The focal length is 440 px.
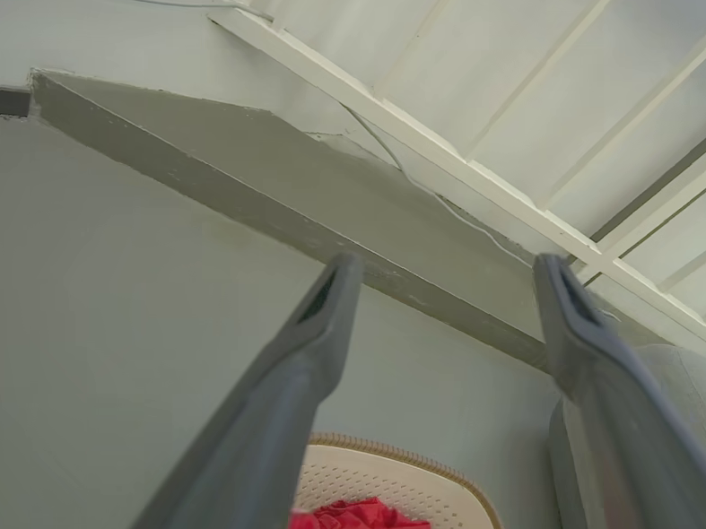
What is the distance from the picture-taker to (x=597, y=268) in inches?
33.96

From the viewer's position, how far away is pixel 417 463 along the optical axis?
1.590ft

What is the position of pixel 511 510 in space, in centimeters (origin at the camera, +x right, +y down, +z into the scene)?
(23.7, 37.2, 64.2)

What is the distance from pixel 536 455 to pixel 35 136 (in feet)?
2.983

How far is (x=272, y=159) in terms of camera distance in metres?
0.779

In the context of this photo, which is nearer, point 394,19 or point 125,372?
point 125,372

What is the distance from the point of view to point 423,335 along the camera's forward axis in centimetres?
78.8

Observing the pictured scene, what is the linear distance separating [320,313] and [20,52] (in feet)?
2.324

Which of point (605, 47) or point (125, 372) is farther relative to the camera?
point (605, 47)

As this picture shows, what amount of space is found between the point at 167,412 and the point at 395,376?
1.061ft

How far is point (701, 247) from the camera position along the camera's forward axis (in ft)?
3.055

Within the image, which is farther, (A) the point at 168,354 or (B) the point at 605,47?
(B) the point at 605,47

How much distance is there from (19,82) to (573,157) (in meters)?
1.016

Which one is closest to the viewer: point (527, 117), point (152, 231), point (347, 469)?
point (347, 469)

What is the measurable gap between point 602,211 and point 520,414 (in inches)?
20.33

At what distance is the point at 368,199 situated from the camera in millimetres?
850

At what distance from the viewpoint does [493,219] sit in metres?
1.035

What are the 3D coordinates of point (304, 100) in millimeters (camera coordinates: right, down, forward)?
(-95, -324, 881)

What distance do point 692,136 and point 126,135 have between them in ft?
3.468

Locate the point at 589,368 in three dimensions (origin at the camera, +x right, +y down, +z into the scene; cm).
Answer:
(3.9, 1.8, 6.9)

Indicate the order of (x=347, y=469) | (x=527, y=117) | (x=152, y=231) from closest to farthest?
(x=347, y=469)
(x=152, y=231)
(x=527, y=117)

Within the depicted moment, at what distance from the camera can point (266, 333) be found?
642 millimetres

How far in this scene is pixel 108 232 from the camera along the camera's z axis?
0.621 metres
